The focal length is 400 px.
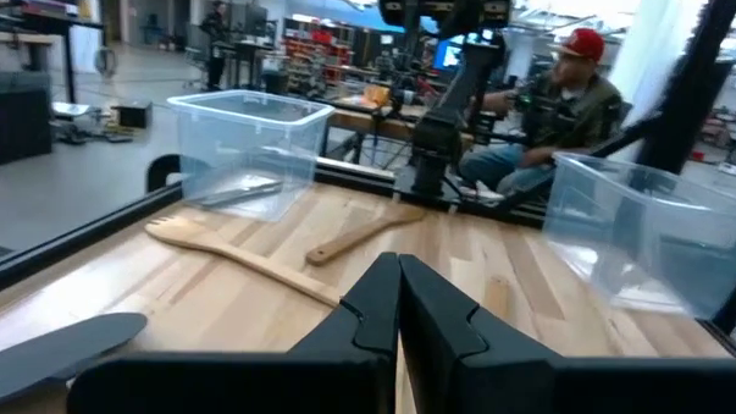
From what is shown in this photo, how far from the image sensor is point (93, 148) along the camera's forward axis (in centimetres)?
289.3

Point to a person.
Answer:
(568, 97)

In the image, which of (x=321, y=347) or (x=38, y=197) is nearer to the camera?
(x=321, y=347)

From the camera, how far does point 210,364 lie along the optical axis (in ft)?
0.12

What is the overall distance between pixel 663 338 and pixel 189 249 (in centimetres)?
53.8

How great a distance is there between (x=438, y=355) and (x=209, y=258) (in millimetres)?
389

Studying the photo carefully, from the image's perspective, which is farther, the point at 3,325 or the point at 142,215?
the point at 142,215

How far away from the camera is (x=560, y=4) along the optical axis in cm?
373.1

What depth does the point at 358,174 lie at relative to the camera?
78.1 centimetres

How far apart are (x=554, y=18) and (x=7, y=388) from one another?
14.696 ft

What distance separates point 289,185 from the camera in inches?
22.59

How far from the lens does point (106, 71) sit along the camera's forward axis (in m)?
4.18

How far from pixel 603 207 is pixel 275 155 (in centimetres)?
44.4

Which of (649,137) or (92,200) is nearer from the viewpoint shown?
(649,137)

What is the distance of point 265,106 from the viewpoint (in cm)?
74.4

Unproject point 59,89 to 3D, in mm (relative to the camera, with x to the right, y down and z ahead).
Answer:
(-2867, -1086, 3581)

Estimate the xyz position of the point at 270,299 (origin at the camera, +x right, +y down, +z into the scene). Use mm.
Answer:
(-92, 87, 367)

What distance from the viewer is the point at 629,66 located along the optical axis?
3.36 meters
